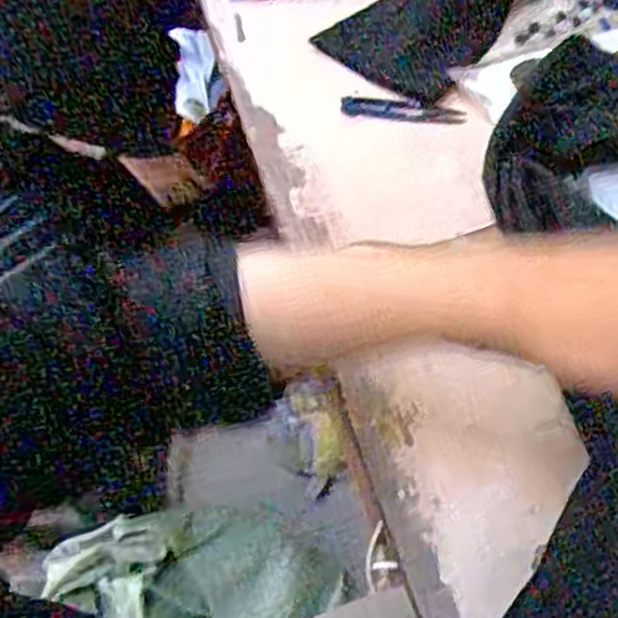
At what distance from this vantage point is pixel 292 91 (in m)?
0.71

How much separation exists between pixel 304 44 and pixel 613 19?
29.8 cm

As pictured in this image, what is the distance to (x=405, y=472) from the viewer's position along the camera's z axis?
1.480ft

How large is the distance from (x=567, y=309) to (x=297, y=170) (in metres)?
0.34

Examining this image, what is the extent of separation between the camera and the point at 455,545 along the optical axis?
0.42 metres

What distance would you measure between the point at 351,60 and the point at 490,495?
18.13 inches

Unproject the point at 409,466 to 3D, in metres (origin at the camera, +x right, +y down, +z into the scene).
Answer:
(0.060, 0.092, 0.452)

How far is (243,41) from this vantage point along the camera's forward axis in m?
0.74

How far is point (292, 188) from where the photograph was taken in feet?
2.01

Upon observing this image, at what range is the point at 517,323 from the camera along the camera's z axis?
33.9 centimetres

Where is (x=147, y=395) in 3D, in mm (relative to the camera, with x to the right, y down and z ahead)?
(-77, 43, 418)

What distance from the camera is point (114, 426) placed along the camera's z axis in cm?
42.4

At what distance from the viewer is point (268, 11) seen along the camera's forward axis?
76.6cm

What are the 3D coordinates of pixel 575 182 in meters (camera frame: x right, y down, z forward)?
(0.198, -0.095, 0.547)

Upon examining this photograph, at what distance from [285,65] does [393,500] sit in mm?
441

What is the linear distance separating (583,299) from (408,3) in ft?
1.67

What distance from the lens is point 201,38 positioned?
0.83 m

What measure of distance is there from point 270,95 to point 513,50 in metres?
0.23
